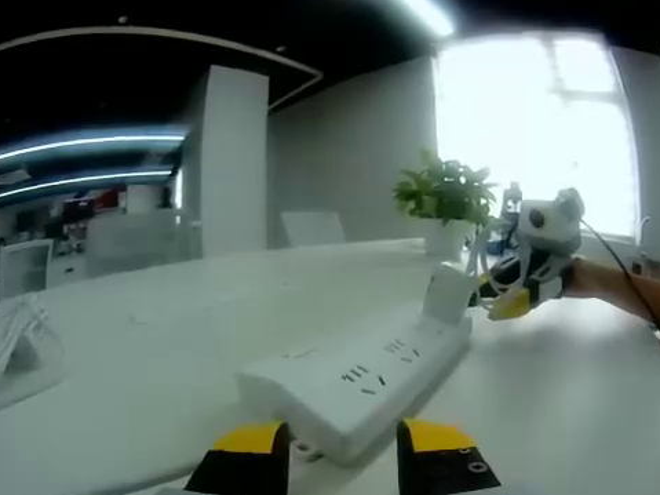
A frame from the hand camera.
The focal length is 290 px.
[request] Determine whether the white power strip located at (358, 382) is positioned at a distance of less than 20 centimetres from the camera. Return JSON.
[reply] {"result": true}
[request] Determine whether the point at (163, 214) is positioned at a distance of less than 200 centimetres from the camera. Return JSON.
[reply] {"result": true}
[request] Determine whether the point at (353, 192) is positioned at a distance of less than 400 centimetres from the camera. Return JSON.
[reply] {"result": true}
[request] Determine whether the point at (197, 131) is positioned at a distance of less than 150 centimetres from the camera. Return JSON.
[reply] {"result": false}
